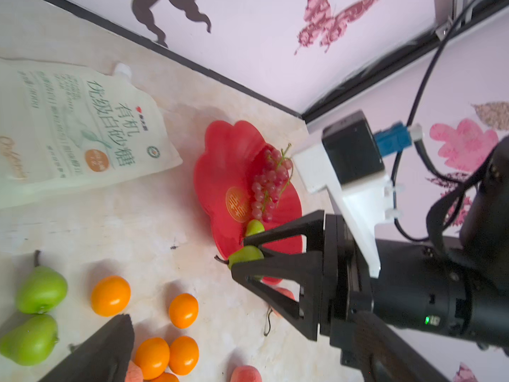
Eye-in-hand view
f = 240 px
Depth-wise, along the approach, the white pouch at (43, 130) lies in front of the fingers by 0.164 meters.
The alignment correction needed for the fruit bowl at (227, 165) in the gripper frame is 0.020 meters left and 0.061 meters down.
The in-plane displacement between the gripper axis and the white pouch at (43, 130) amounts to 0.183 meters left and 0.037 meters up.
